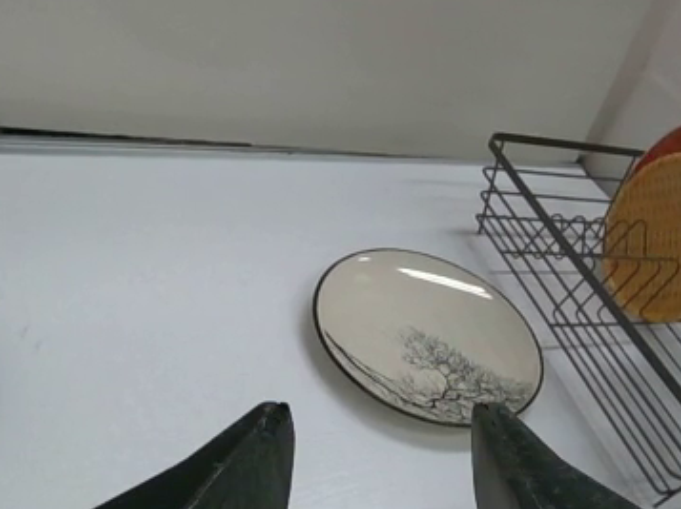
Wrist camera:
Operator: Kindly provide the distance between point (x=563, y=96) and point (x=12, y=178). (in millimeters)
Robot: Estimated: 689 millimeters.
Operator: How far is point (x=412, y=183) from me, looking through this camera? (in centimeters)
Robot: Approximately 87.0 centimeters.
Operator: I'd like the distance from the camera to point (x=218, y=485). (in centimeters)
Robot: Roughly 9.7 centimeters from the viewpoint.
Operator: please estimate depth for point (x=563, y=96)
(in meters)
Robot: The camera is 1.011 meters from point (x=563, y=96).
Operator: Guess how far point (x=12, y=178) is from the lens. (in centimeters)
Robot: 67.2 centimeters.
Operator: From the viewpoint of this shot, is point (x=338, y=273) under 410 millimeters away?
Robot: nope
